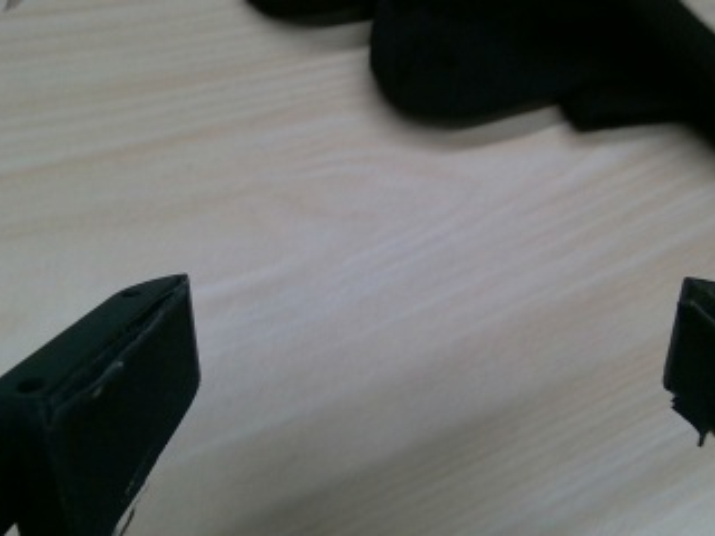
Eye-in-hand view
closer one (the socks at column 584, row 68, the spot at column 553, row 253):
The spot at column 553, row 253.
